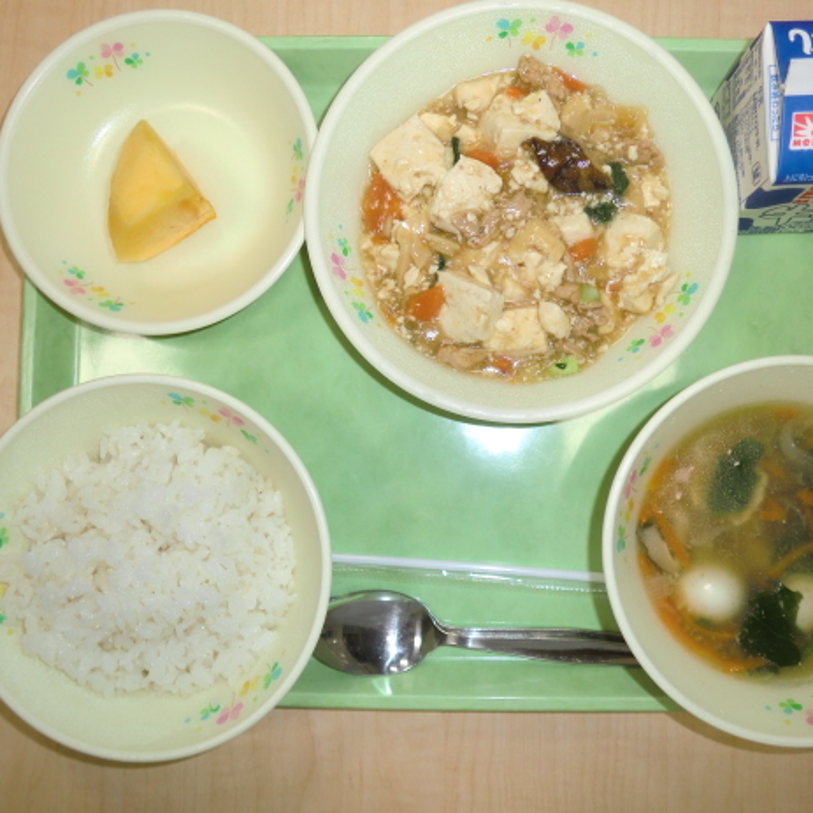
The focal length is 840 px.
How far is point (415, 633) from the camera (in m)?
0.323
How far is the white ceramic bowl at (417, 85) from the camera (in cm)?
32.8
